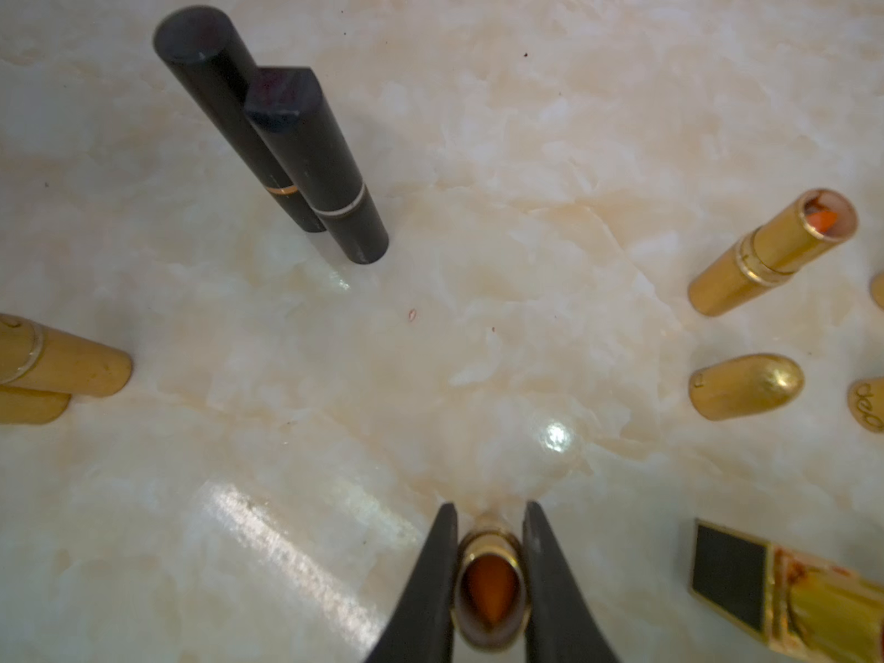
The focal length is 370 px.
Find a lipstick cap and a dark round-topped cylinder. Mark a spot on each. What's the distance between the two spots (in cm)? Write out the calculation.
Lipstick cap: pixel (753, 383), depth ≈ 11.7 cm
Dark round-topped cylinder: pixel (285, 106), depth ≈ 9.3 cm
Difference across the image ≈ 15.1 cm
Depth difference = 11.7 − 9.3 = 2.4 cm
Distance = √(difference across the image² + depth difference²) = √(15.1² + 2.4²) = 15.3 cm
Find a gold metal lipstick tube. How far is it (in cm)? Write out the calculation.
Location: (816, 224)
Edge pixels: (754, 230), (788, 278)
Size in pixels = √((788 − 754)² + (278 − 230)²) = 59 px
True size ≈ 1.8 cm
Distance from the camera = focal length × true size ÷ size in pixels = 370 × 1.8 ÷ 59 = 11.3 cm
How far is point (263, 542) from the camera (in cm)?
12.9
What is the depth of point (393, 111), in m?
0.187
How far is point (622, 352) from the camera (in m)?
0.151
